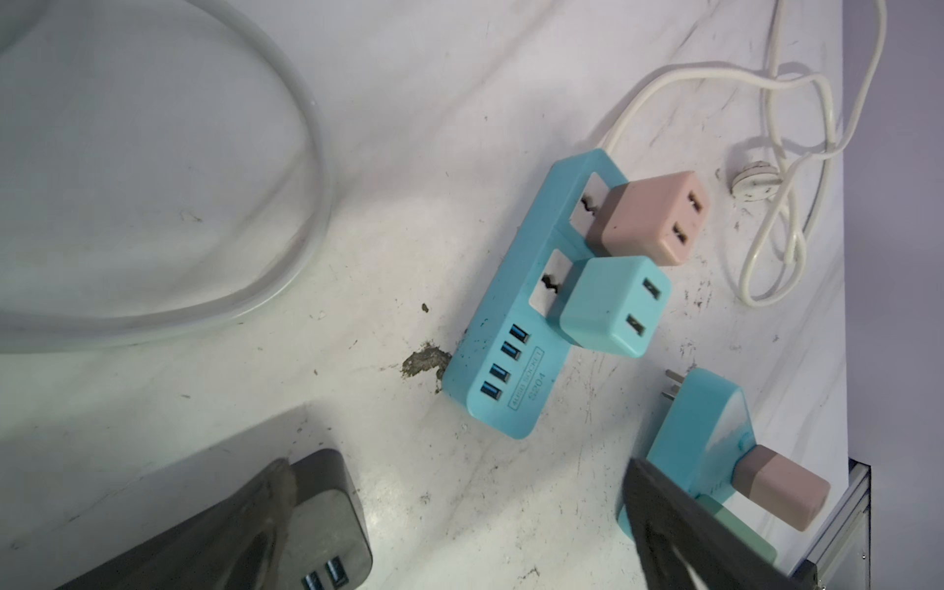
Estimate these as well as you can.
Does nudging the blue adapter at (704, 434) on its right side, as the camera sees it, move it closer or farther, relative to the black power strip at (330, 515)?
=> Closer.
Which side of the black power strip at (330, 515) would you tap to send it away from the middle of the picture, right or left?
=> Right.
